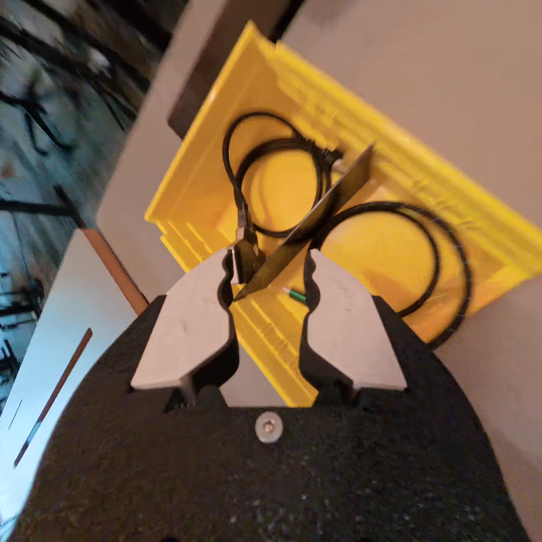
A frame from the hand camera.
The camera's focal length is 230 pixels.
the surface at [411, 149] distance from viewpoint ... 5.9 inches
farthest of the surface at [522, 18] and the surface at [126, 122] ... the surface at [126, 122]
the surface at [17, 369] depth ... 109.3 inches
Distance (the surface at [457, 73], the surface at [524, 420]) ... 13.0 inches
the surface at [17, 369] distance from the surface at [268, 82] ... 166.8 inches
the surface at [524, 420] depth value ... 8.4 inches
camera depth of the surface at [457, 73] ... 8.4 inches
